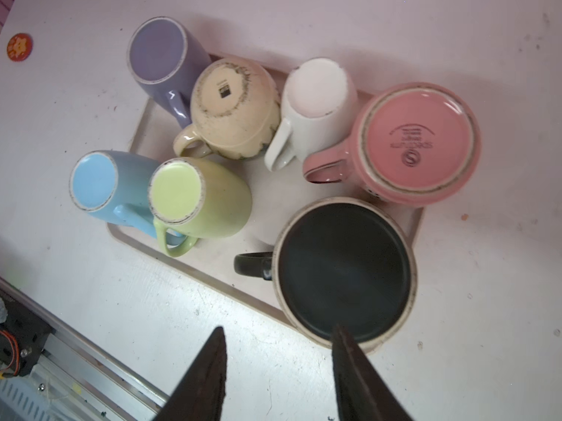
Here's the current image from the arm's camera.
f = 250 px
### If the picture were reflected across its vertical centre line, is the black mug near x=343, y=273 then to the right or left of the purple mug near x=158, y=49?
Left

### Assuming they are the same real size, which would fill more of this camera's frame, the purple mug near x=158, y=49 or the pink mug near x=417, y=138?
The pink mug

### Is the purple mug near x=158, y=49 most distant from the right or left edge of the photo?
Right

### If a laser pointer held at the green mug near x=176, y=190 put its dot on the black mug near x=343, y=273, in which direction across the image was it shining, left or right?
Right

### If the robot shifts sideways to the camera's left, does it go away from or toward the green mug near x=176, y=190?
Toward

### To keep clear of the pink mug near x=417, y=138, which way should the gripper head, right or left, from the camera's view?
Left

